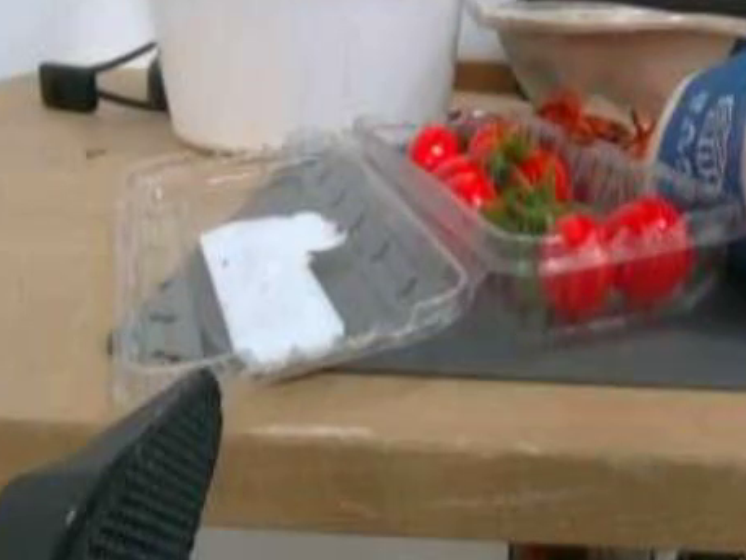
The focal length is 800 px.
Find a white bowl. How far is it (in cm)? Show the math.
Position in the image: (279, 43)
Edge pixels: (160, 50), (455, 50)
Size in pixels = 455 - 160 = 295 px
True size ≈ 17.8 cm
Distance from the camera = focal length × true size / size in pixels = 800 × 17.8 / 295 = 48.3 cm
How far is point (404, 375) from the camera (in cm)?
23.6
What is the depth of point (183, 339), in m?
0.243
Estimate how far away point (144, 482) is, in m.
0.092
